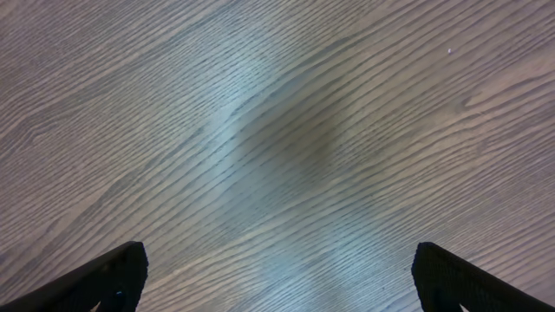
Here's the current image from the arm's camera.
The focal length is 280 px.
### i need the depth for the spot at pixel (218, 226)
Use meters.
It's roughly 0.310 meters from the lens.

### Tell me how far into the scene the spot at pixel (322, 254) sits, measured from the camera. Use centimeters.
Close to 31.7 centimeters.

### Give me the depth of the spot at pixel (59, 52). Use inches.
That's 10.8 inches.

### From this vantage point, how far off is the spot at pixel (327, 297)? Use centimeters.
Maybe 32.8 centimeters.

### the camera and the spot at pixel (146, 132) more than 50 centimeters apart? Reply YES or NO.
NO

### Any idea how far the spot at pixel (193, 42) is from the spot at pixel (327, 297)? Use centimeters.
approx 31.5 centimeters

